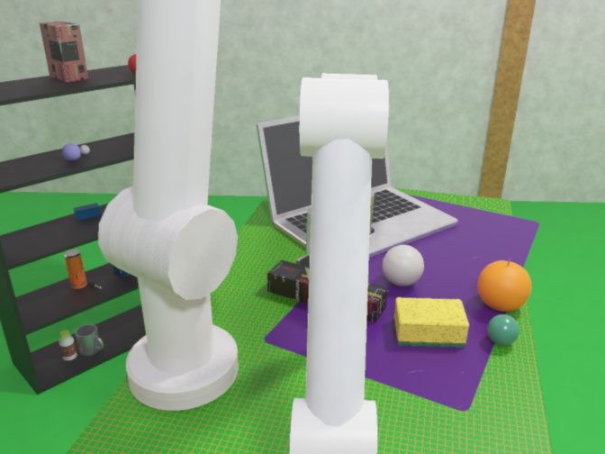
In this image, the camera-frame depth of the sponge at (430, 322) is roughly 77.6 centimetres.
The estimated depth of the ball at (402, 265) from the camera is 89.1 centimetres.
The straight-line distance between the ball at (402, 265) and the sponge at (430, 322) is 13.7 centimetres.
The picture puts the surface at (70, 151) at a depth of 179.0 centimetres.
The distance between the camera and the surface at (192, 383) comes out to 68.3 centimetres.
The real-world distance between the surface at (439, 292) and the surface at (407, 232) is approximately 18.6 centimetres.
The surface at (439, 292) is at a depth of 91.4 centimetres.
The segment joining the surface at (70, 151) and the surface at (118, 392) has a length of 125.0 centimetres.
